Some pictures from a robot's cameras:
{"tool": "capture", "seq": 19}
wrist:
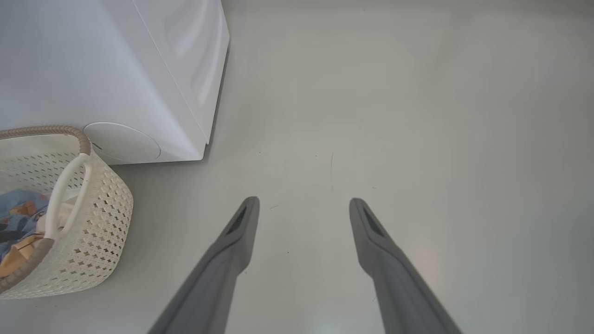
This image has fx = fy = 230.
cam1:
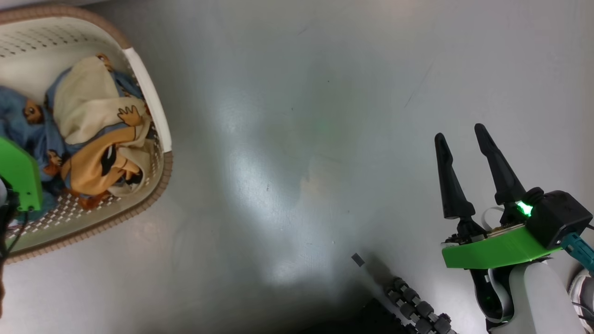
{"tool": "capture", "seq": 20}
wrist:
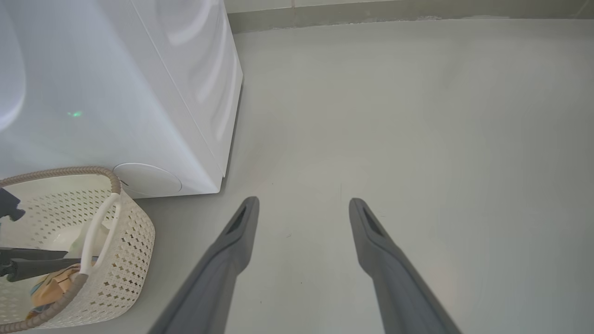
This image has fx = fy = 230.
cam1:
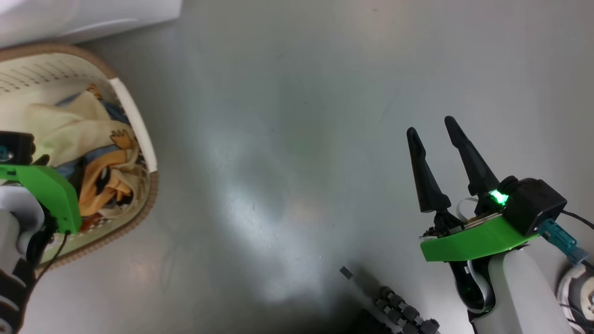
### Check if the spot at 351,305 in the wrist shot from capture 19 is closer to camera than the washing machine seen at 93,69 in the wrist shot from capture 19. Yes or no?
no

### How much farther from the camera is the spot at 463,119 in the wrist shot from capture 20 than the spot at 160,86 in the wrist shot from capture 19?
21.0 cm

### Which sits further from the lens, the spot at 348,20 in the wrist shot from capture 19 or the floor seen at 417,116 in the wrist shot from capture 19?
the spot at 348,20 in the wrist shot from capture 19

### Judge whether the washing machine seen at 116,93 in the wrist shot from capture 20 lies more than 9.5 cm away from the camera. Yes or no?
yes

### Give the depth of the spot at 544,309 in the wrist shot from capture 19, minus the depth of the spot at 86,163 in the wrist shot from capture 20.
-7.0 cm

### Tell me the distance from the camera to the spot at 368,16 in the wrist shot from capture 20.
76.2 cm

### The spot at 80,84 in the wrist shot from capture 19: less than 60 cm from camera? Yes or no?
yes

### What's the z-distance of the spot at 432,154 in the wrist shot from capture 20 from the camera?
43.3 cm

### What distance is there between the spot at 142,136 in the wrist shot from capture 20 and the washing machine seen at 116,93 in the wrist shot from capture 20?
6.7 cm

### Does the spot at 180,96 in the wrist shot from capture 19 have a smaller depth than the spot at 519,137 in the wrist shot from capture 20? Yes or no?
yes

